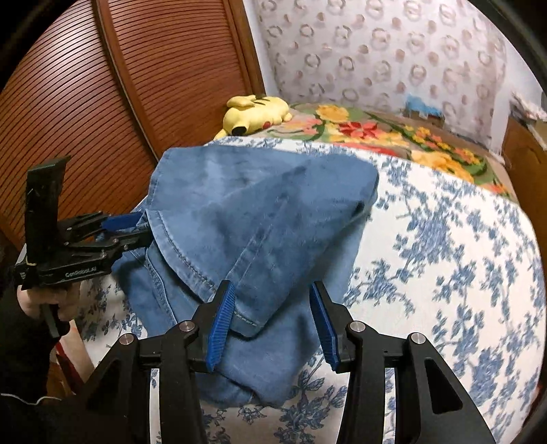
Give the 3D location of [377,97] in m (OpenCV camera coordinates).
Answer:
(0.859, -1.138, 1.331)

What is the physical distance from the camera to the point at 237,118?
2.764 ft

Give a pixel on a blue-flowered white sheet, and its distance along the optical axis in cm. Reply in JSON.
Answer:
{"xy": [444, 256], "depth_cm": 16.6}

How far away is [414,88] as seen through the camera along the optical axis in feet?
3.563

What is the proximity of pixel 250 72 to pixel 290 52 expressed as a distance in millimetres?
746

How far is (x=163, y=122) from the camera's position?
667 mm

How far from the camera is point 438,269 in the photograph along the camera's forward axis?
0.159 meters

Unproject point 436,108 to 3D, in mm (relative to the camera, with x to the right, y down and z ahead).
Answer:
(1286, -1007, 1082)

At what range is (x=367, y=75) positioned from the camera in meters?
1.229

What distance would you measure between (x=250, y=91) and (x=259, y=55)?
1.012 meters

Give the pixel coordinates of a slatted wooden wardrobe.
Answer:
[102, 85]

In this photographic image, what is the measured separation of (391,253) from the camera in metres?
0.181

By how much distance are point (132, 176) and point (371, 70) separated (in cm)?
176.9

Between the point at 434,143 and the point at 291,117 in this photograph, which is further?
the point at 291,117

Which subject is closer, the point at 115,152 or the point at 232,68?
the point at 115,152

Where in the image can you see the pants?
(253, 225)

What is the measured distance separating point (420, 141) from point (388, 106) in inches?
33.31

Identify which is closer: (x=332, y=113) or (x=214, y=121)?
(x=214, y=121)

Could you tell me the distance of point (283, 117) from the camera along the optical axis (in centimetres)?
100.3

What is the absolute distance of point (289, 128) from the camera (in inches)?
38.33
